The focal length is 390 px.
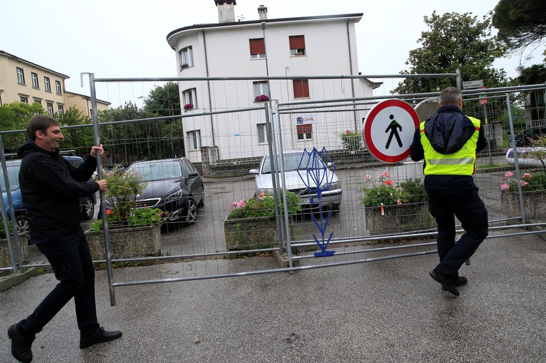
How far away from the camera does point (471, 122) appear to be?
145 inches

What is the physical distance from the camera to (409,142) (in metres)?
4.50

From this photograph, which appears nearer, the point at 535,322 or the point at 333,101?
the point at 535,322

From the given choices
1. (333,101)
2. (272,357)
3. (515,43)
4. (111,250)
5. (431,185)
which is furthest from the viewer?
(515,43)

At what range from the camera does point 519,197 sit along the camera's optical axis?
19.1 feet

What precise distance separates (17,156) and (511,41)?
908 inches

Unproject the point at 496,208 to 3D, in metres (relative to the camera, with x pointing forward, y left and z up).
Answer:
(7.23, -4.18, -0.50)

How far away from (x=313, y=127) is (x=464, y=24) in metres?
31.4

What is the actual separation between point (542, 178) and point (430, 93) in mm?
2817

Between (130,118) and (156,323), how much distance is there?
8.17 ft

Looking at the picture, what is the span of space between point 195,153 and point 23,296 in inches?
110

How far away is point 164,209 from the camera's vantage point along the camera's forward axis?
5.48 metres

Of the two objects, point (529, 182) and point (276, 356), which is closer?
point (276, 356)

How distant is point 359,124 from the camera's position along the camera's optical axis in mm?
4915

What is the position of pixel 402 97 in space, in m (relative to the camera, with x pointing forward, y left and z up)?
(5.09, -1.71, 1.10)

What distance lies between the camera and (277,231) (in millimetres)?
5675

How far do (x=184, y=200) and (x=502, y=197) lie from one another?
500 centimetres

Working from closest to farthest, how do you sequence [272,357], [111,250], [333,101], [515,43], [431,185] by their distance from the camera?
[272,357] → [431,185] → [333,101] → [111,250] → [515,43]

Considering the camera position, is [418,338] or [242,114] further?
[242,114]

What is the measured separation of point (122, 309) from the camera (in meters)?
4.14

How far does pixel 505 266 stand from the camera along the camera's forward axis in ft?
15.2

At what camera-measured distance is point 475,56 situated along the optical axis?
96.9ft

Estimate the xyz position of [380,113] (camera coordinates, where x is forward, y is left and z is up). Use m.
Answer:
(4.37, -1.22, 0.77)
